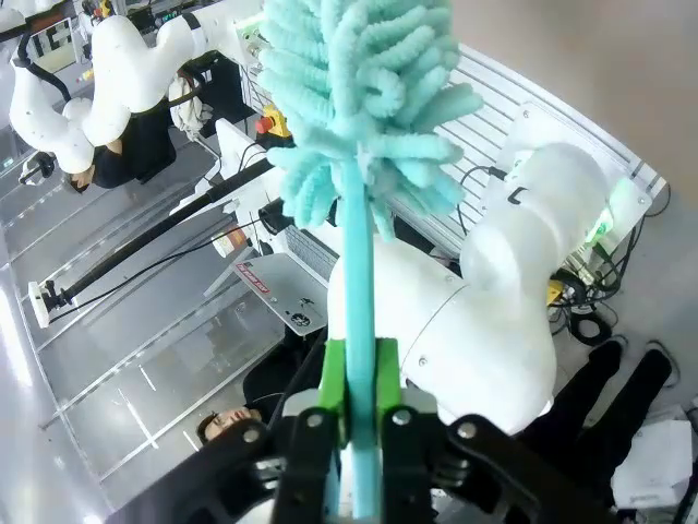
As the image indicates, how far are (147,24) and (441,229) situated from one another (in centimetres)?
212.2

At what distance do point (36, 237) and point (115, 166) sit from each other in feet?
5.835

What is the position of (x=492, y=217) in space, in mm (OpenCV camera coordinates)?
(162, -59, 423)

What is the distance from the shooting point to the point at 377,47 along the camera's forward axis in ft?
0.375

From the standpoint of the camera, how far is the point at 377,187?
0.123m

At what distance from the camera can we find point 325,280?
1.120 m

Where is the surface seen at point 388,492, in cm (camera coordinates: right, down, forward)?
(0.9, 4.8, 7.6)

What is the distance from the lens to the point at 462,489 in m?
0.092

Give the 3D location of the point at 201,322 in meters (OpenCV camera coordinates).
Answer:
(-1.216, 0.431, 3.064)

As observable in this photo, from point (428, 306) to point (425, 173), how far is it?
0.229 meters

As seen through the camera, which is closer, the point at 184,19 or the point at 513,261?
the point at 513,261

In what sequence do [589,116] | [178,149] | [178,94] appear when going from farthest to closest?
[178,149] > [178,94] > [589,116]

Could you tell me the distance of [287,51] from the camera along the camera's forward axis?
0.126 m

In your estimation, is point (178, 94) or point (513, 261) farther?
point (178, 94)

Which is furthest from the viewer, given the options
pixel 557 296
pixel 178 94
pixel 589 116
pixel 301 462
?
pixel 178 94

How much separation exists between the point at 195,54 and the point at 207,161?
11.575ft

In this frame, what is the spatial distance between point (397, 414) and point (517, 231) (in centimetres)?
34.4

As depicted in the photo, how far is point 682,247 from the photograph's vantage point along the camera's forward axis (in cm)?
99.7

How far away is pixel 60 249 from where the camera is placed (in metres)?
3.079

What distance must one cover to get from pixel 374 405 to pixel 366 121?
90 millimetres

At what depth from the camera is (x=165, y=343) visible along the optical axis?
2888mm

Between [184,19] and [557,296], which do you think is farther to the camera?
[184,19]

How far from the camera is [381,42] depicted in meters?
0.114
